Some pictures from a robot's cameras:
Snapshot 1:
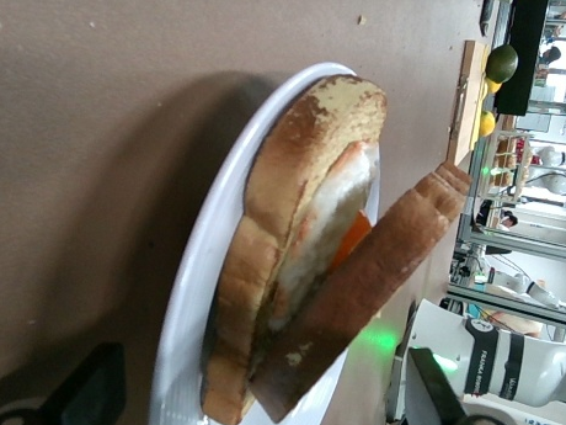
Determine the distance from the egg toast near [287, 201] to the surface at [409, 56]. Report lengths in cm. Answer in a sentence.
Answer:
The distance from the egg toast near [287, 201] to the surface at [409, 56] is 36.1 centimeters.
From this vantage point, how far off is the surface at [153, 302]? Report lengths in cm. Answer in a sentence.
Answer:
The range from the camera to the surface at [153, 302] is 17.9 centimeters.
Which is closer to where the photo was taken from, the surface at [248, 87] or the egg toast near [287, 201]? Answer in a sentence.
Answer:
Comparing the surface at [248, 87] with the egg toast near [287, 201], the nearer to the camera is the egg toast near [287, 201].
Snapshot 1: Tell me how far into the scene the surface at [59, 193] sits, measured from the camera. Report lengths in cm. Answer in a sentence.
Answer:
The estimated depth of the surface at [59, 193] from the camera is 13.3 centimeters.
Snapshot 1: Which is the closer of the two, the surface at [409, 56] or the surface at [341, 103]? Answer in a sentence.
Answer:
Between the surface at [409, 56] and the surface at [341, 103], the one that comes first in depth is the surface at [341, 103].
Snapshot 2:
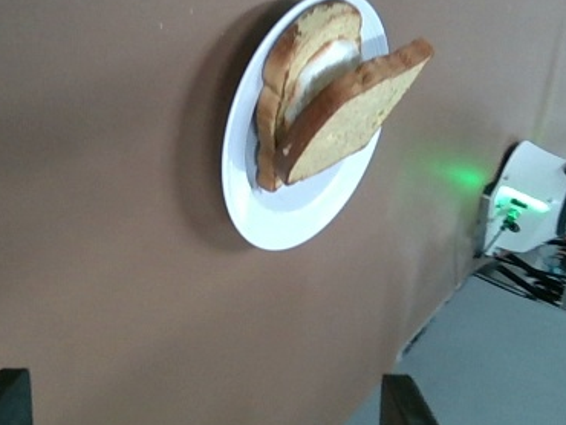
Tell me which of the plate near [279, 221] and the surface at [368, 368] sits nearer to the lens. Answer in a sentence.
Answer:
Comparing the plate near [279, 221] and the surface at [368, 368], the smaller distance from the camera belongs to the plate near [279, 221].
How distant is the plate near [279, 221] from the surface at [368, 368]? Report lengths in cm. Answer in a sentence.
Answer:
From the surface at [368, 368] to the plate near [279, 221] it is 44.5 centimeters.
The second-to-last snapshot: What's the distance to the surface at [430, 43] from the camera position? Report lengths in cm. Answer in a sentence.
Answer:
The estimated depth of the surface at [430, 43] from the camera is 55.0 centimeters.
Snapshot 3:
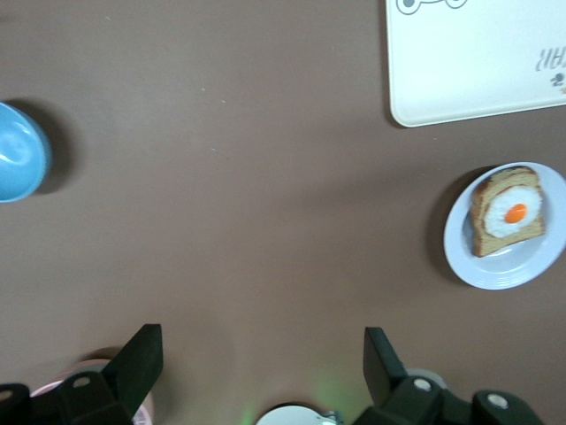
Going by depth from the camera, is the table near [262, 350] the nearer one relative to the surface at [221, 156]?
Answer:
No
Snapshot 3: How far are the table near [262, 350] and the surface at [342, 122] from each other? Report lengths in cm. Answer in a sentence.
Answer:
The real-world distance between the table near [262, 350] and the surface at [342, 122] is approximately 42.0 centimeters.
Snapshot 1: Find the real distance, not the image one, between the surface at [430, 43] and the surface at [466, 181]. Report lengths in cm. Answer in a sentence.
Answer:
distance from the surface at [430, 43] to the surface at [466, 181] is roughly 41.4 centimeters
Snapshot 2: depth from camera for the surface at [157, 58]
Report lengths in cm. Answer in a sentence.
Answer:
Along the camera's viewing axis, the surface at [157, 58] is 37.7 centimeters out.
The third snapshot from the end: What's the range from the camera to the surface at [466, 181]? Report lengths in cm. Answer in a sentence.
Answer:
The surface at [466, 181] has a depth from the camera of 19.4 centimeters.
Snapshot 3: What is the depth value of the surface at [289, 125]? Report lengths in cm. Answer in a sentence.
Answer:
From where the picture was taken, the surface at [289, 125] is about 51.2 centimeters away.
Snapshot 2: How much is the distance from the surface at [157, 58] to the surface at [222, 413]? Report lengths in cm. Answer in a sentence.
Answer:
Between the surface at [157, 58] and the surface at [222, 413], the distance is 38.1 centimeters.
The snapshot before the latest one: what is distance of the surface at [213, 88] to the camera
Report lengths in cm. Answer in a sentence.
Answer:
The range from the camera to the surface at [213, 88] is 42.9 centimeters.
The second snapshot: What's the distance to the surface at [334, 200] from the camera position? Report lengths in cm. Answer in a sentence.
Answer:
The distance from the camera to the surface at [334, 200] is 56.8 centimeters.
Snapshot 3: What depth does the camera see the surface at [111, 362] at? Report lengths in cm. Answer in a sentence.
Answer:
The image puts the surface at [111, 362] at a depth of 11.8 centimeters.
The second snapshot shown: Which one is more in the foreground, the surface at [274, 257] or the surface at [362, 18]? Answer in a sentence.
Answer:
In the depth comparison of the surface at [274, 257] and the surface at [362, 18], the closer one is the surface at [362, 18].
